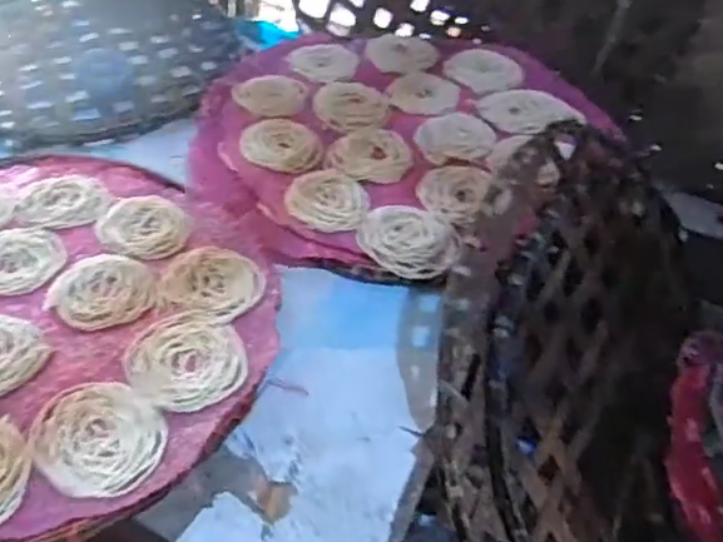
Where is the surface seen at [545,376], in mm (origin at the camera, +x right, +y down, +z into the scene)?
(133, 78, 571)

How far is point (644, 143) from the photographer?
0.94m

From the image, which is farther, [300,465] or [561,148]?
[561,148]

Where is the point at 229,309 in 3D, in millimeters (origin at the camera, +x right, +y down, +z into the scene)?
(-99, 29, 522)

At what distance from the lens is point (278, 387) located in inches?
20.27

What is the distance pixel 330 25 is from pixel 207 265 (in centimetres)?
51.9

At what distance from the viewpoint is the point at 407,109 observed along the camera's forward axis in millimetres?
740

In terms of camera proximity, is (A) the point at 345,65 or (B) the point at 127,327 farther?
(A) the point at 345,65

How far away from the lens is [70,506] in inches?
16.00

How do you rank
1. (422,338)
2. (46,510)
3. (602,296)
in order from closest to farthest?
(46,510)
(422,338)
(602,296)

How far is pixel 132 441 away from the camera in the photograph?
44.0 centimetres

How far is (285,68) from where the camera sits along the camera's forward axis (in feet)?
2.54

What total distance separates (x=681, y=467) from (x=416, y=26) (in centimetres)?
61.0

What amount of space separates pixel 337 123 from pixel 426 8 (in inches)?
10.57

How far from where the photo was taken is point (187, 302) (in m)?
0.53

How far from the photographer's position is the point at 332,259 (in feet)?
1.92

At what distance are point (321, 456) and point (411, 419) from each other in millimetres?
68

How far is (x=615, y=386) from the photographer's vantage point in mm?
646

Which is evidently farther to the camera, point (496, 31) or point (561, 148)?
point (496, 31)

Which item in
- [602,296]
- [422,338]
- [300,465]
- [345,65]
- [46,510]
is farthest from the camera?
[345,65]

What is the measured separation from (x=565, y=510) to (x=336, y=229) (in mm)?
276

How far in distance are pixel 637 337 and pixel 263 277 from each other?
32.7 cm

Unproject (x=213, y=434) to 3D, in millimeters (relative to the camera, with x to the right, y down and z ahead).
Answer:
(-96, 105, 453)
